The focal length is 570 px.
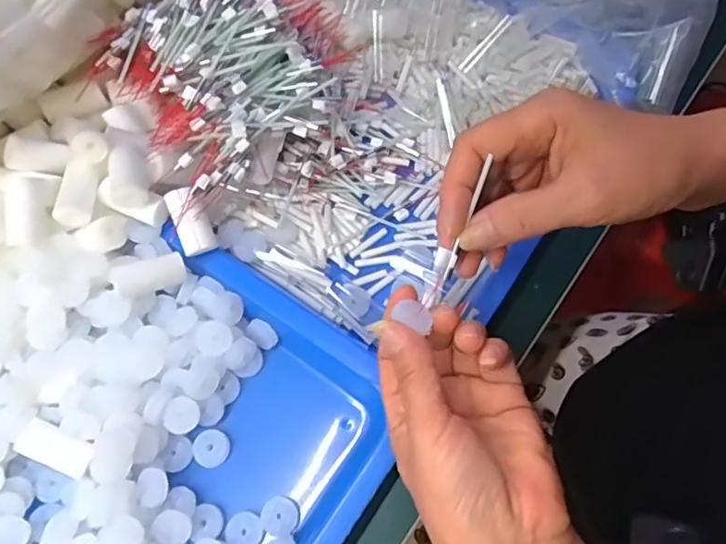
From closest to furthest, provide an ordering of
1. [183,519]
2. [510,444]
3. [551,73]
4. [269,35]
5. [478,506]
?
[478,506] → [510,444] → [183,519] → [269,35] → [551,73]

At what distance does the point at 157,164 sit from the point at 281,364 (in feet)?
0.479

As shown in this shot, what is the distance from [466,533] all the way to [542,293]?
18.0 cm

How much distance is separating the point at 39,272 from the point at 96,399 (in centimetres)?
8.3

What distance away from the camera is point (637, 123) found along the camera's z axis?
0.262m

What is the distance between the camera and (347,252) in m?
0.388

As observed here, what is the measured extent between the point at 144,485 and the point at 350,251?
186mm

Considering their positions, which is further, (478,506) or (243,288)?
(243,288)

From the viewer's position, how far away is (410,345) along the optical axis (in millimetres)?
270

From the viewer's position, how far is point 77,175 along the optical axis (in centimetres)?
34.4

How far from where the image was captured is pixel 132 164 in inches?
13.84

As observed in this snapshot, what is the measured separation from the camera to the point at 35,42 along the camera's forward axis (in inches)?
13.49

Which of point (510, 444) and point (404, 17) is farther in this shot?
point (404, 17)

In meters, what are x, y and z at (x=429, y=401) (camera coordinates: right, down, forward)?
(0.031, 0.059, 0.261)

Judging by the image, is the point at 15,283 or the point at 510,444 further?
the point at 15,283

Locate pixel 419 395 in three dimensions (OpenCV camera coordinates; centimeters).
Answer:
(2.6, 5.7, 26.2)

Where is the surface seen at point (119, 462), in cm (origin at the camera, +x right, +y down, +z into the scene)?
(-13.4, 10.5, 32.2)

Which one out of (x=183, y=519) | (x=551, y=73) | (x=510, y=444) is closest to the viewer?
(x=510, y=444)

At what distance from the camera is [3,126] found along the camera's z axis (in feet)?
1.295

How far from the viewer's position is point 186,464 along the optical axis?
34.6cm

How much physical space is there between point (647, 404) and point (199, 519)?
0.987 ft

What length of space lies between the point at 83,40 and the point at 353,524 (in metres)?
0.336

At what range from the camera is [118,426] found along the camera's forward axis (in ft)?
1.073
